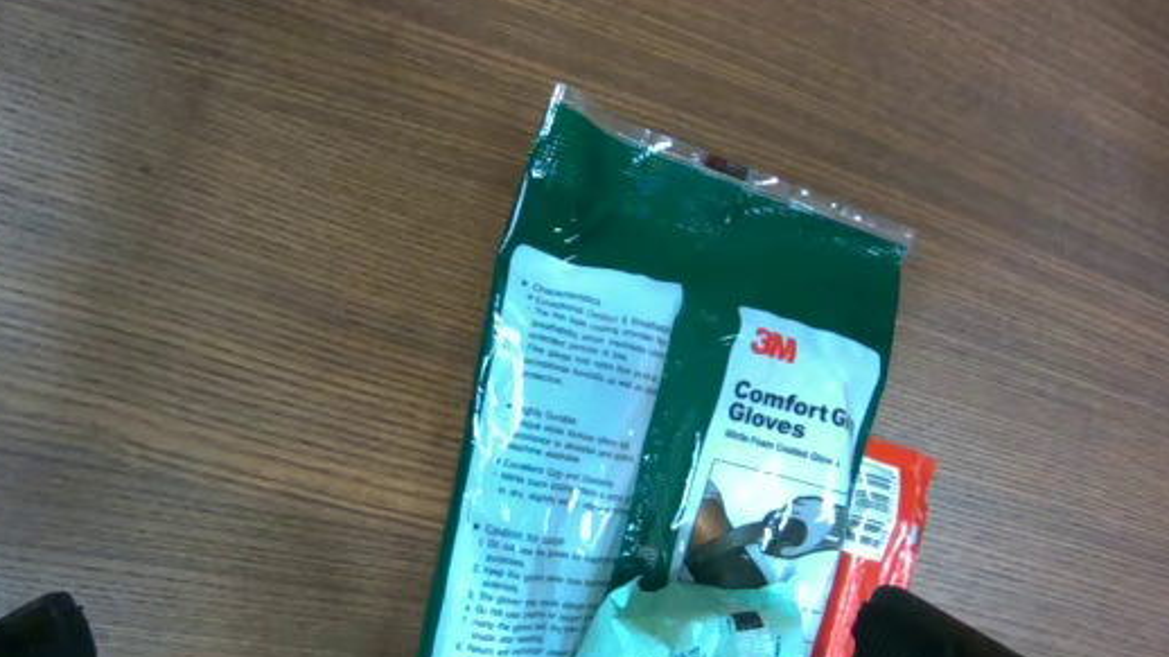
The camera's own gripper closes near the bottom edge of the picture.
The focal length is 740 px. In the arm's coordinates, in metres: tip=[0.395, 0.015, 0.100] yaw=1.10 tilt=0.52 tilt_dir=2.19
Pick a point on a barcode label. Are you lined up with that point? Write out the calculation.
Barcode label: at (876, 482)
Where the gripper would land: (371, 496)
Gap right in the picture ≈ 0.164 m
Gap up in the picture ≈ 0.000 m
Picture right, in the arm's axes = (cos(yaw), sin(yaw)) = (cos(1.10), sin(1.10)) = (0.454, 0.891)
Picture up, in the arm's axes = (-sin(yaw), cos(yaw)) = (-0.891, 0.454)
Move = gap right × picture right + gap up × picture up = 0.164 × (0.454, 0.891) + 0.000 × (-0.891, 0.454) = (0.074, 0.146) m
New position = tip + move = (0.395, 0.015) + (0.074, 0.146) = (0.469, 0.161) m
Distance to move = √(0.074² + 0.146²) = 0.164 m
Lined up (within 0.02 m)? 0.164 ≥ 0.02, so no
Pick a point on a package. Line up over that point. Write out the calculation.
Package: at (696, 292)
Where the gripper would land: (371, 496)
Gap right in the picture ≈ 0.091 m
Gap up in the picture ≈ 0.059 m
Picture right, in the arm's axes = (cos(yaw), sin(yaw)) = (cos(1.10), sin(1.10)) = (0.454, 0.891)
Picture up, in the arm's axes = (-sin(yaw), cos(yaw)) = (-0.891, 0.454)
Move = gap right × picture right + gap up × picture up = 0.091 × (0.454, 0.891) + 0.059 × (-0.891, 0.454) = (-0.011, 0.108) m
New position = tip + move = (0.395, 0.015) + (-0.011, 0.108) = (0.384, 0.123) m
Distance to move = √((-0.011)² + 0.108²) = 0.109 m
Lined up already (within 0.02 m)? 0.109 ≥ 0.02, so no
